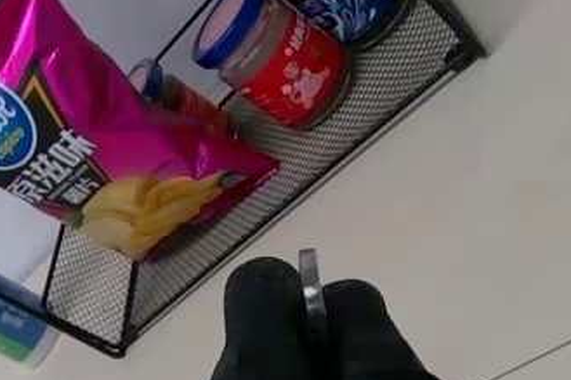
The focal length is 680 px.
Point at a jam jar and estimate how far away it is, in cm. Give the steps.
Position in the image: (266, 51)
Edge pixels: (210, 9), (336, 100)
Span in the image = sqrt((336 - 210)**2 + (100 - 9)**2) = 155 px
Actual span ~ 9.2 cm
Depth = focal length * actual span / span in the image = 680 * 9.2 / 155 = 40.4 cm
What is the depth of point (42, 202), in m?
0.412
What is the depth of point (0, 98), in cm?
37.0
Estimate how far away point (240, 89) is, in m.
0.398
